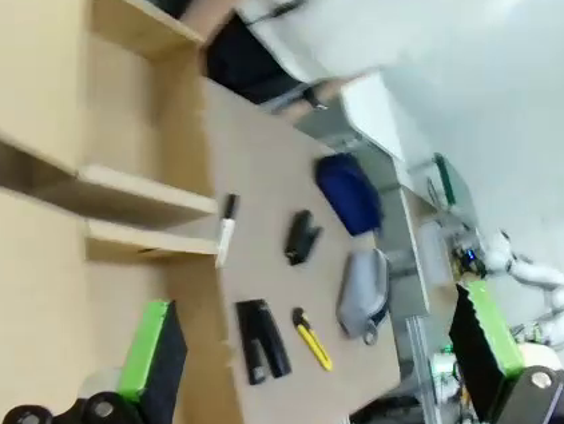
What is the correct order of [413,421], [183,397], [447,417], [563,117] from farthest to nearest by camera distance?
[563,117], [413,421], [447,417], [183,397]

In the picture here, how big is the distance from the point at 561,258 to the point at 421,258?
1534 mm

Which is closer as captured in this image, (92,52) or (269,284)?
(92,52)

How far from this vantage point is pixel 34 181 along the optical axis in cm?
43.5

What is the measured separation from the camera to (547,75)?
285.9 cm

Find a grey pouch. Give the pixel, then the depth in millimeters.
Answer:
[362, 292], 973 millimeters

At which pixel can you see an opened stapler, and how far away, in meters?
[302, 236], 0.863 meters

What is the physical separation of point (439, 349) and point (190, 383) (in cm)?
178.6

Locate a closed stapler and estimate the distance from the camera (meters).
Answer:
(262, 341), 0.678 meters

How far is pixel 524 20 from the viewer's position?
7.908ft

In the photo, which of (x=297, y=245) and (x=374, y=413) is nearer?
(x=297, y=245)

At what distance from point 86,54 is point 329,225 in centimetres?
63.7

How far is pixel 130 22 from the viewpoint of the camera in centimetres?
53.6

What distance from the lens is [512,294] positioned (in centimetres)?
276.7

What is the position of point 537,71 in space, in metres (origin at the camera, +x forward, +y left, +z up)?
(2.821, -1.706, 0.915)

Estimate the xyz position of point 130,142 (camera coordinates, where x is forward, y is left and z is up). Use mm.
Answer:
(569, 186, 83)

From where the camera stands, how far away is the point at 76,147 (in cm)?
38.3

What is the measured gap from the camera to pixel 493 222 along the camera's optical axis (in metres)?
3.145

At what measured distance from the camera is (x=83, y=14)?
421 millimetres

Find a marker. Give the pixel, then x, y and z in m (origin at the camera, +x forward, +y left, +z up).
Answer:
(227, 218), at (0.708, 0.079, -0.010)

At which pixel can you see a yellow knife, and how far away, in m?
(313, 341), 0.832 m

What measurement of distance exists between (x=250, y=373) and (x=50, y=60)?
482mm

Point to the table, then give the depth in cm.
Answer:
[254, 154], 83.5 cm
